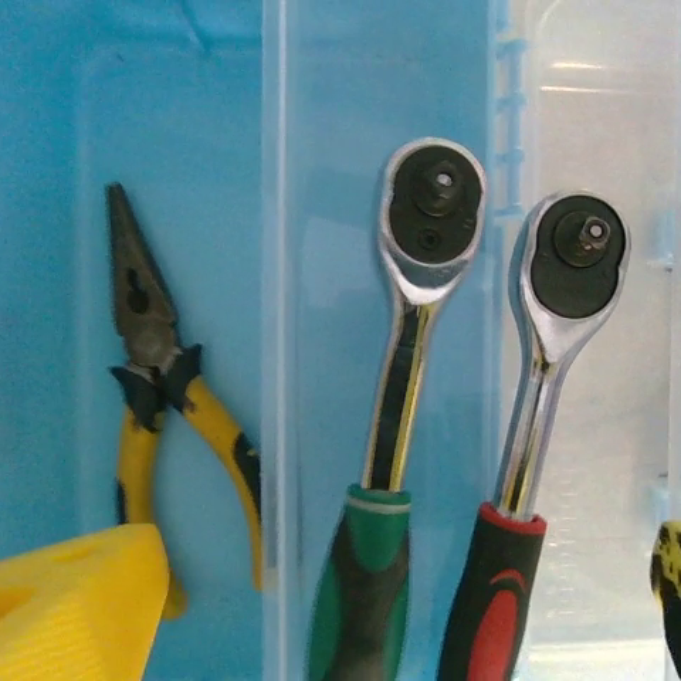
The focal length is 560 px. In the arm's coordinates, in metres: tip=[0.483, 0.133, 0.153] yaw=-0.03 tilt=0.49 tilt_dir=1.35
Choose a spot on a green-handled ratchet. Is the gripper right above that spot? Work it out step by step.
Green-handled ratchet: at (406, 426)
Spot straight below the gripper: (388, 489)
Gap right in the picture ~ 0.005 m
Gap up in the picture ~ 0.015 m
Picture right, in the arm's axes = (cos(yaw), sin(yaw)) = (cos(-0.03), sin(-0.03)) = (1.000, -0.030)
Picture up, in the arm's axes = (-sin(yaw), cos(yaw)) = (0.030, 1.000)
Move = gap right * picture right + gap up * picture up = 0.005 * (1.000, -0.030) + 0.015 * (0.030, 1.000) = (0.005, 0.015) m
Goal = tip + move = (0.483, 0.133) + (0.005, 0.015) = (0.488, 0.148) m
Length of the move = sqrt(0.005**2 + 0.015**2) = 0.016 m
Lined up (within 0.02 m)? 0.016 < 0.02, so yes
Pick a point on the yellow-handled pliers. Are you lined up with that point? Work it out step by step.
Yellow-handled pliers: at (141, 439)
Spot straight below the gripper: (388, 489)
Gap right in the picture ~ -0.086 m
Gap up in the picture ~ 0.003 m
Picture right, in the arm's axes = (cos(yaw), sin(yaw)) = (cos(-0.03), sin(-0.03)) = (1.000, -0.030)
Picture up, in the arm's axes = (-sin(yaw), cos(yaw)) = (0.030, 1.000)
Move = gap right * picture right + gap up * picture up = -0.086 * (1.000, -0.030) + 0.003 * (0.030, 1.000) = (-0.086, 0.006) m
Goal = tip + move = (0.483, 0.133) + (-0.086, 0.006) = (0.397, 0.139) m
Length of the move = sqrt((-0.086)**2 + 0.006**2) = 0.086 m
Lined up (within 0.02 m)? 0.086 >= 0.02, so no
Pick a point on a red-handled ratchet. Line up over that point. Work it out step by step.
Red-handled ratchet: at (536, 426)
Spot straight below the gripper: (388, 489)
Gap right in the picture ~ 0.038 m
Gap up in the picture ~ 0.015 m
Picture right, in the arm's axes = (cos(yaw), sin(yaw)) = (cos(-0.03), sin(-0.03)) = (1.000, -0.030)
Picture up, in the arm's axes = (-sin(yaw), cos(yaw)) = (0.030, 1.000)
Move = gap right * picture right + gap up * picture up = 0.038 * (1.000, -0.030) + 0.015 * (0.030, 1.000) = (0.038, 0.014) m
Goal = tip + move = (0.483, 0.133) + (0.038, 0.014) = (0.521, 0.147) m
Length of the move = sqrt(0.038**2 + 0.014**2) = 0.040 m
Lined up already (within 0.02 m)? 0.040 >= 0.02, so no
